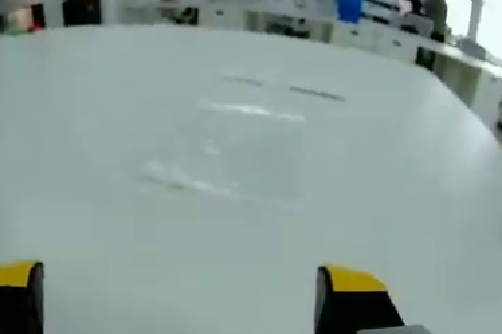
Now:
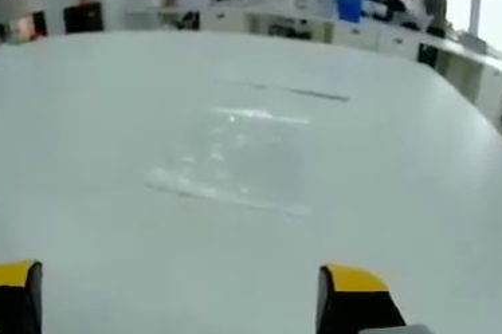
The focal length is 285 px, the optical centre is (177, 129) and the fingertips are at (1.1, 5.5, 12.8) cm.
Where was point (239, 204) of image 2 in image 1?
[234, 200]
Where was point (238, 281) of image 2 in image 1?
[231, 276]
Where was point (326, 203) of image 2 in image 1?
[320, 201]
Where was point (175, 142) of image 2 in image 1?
[170, 137]
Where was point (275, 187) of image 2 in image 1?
[270, 184]
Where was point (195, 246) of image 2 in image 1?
[189, 241]
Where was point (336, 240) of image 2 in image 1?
[329, 239]
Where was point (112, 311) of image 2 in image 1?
[108, 307]
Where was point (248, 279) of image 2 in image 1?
[242, 275]
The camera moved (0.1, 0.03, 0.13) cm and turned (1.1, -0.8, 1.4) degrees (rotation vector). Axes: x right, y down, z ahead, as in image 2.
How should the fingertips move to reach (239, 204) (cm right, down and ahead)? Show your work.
In image 1: (234, 200)
Lens distortion: small
Corrected for the turn = (234, 200) rotated by (-1.1, 0.8, -1.4) degrees = (240, 205)
Shift in x = 240 − 239 = 1 px, too small to triangulate
Estimated depth ≈ 26.9 cm
Right of the camera ≈ 6.2 cm
Down from the camera ≈ 7.5 cm
From the fingertips = (right, down, depth) − fingertips = (6.2, 7.5, 26.9) − (1.1, 5.5, 12.8) = (5.1, 2.0, 14.1) cm
Between the fingers? no
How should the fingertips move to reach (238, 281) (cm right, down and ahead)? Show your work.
In image 1: (231, 276)
Lens distortion: too large to triangulate
Estimated depth ≈ 19.2 cm
Right of the camera ≈ 4.7 cm
Down from the camera ≈ 11.6 cm
From the fingertips = (right, down, depth) − fingertips = (4.7, 11.6, 19.2) − (1.1, 5.5, 12.8) = (3.6, 6.1, 6.4) cm
Between the fingers? no
